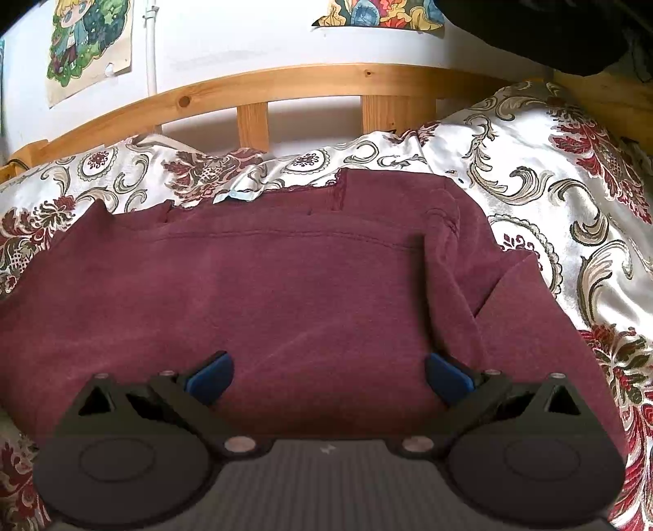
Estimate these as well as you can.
Of the maroon garment at (285, 294) and the patterned bedspread at (550, 196), the lower depth value goes to the maroon garment.
Along the camera's viewing axis, the wooden slatted bed rail at (285, 85) is 37.4 centimetres out.
For the spot at pixel (126, 275) versus the spot at pixel (295, 42), the deeper object is the spot at pixel (295, 42).
The camera sees the spot at pixel (129, 68) at a depth of 36.6 centimetres.
Measured from the camera, the spot at pixel (254, 275) is 19.1 centimetres away.
The real-world distance between the wooden slatted bed rail at (285, 85) and the patterned bedspread at (550, 196) is approximately 38.0 centimetres.
